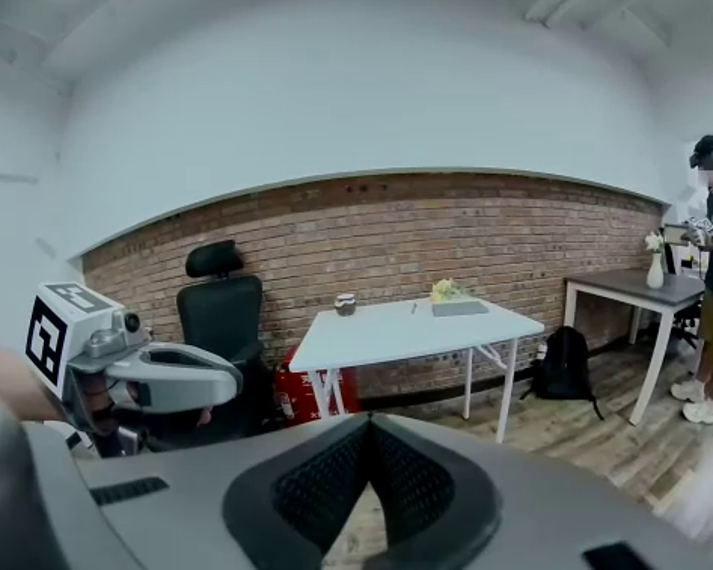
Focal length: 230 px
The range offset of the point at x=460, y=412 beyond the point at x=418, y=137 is 0.17 metres.
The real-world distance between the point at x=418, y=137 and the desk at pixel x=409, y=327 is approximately 0.97 metres.
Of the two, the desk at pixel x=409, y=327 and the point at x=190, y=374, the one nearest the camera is the point at x=190, y=374.
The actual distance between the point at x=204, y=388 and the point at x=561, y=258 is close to 1.93 metres.
